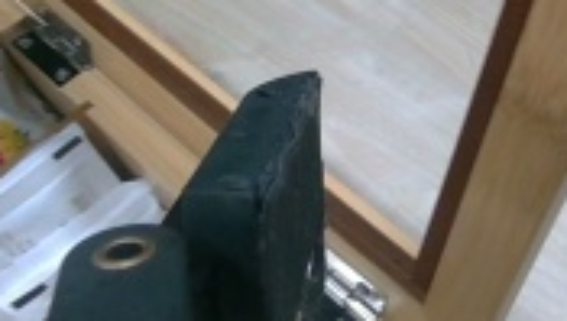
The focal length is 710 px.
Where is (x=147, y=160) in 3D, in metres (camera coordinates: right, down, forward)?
(-0.041, -0.001, 0.234)

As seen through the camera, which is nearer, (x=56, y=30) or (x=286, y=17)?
(x=286, y=17)

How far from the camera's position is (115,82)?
252 millimetres

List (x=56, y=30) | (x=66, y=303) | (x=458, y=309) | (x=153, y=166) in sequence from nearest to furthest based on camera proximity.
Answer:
(x=66, y=303) → (x=458, y=309) → (x=153, y=166) → (x=56, y=30)

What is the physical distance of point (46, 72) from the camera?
263 mm

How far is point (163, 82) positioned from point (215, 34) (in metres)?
0.030

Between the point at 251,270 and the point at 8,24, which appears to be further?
the point at 8,24

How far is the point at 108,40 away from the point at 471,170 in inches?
5.72

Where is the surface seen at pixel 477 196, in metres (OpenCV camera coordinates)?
(0.041, 0.008, 0.147)

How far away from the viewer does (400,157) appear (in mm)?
176

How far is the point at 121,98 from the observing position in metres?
0.249

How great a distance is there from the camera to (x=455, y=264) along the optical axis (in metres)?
0.164

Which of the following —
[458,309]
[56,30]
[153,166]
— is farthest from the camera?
[56,30]

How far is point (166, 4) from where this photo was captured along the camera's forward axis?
221 mm

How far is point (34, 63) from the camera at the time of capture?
26.8 cm

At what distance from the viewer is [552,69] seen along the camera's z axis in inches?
4.65

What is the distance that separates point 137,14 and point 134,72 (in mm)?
19

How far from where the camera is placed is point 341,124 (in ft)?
0.614

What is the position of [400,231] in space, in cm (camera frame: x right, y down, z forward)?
(3.1, 1.9, 18.9)

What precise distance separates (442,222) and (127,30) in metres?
0.132

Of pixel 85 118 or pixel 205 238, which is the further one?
pixel 85 118

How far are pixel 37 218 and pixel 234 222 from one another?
18.6 centimetres

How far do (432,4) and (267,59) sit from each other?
0.063 meters
